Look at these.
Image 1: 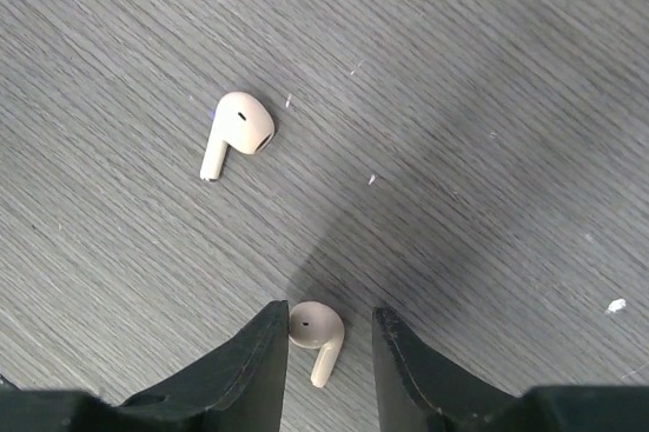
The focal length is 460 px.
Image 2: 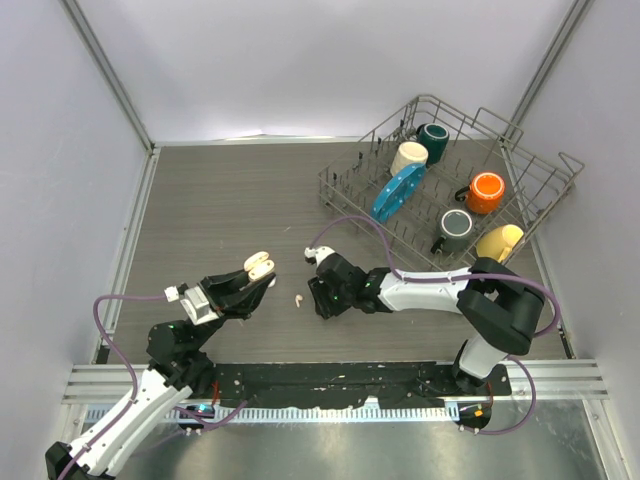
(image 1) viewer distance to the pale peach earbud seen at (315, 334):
14.8 cm
